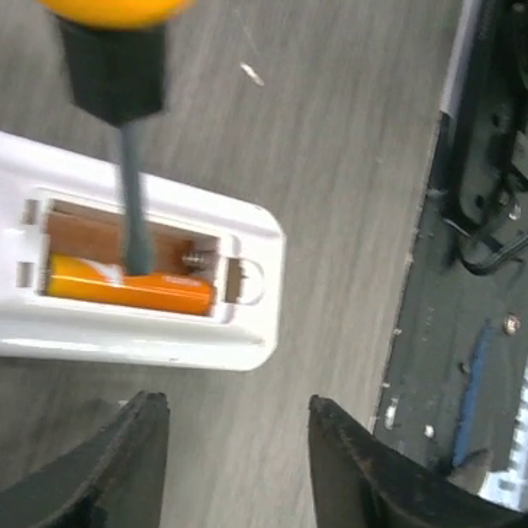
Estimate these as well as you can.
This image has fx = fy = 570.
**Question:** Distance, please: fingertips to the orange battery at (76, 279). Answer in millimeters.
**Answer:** 52 millimetres

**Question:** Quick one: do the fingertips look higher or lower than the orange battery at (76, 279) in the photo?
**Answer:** lower

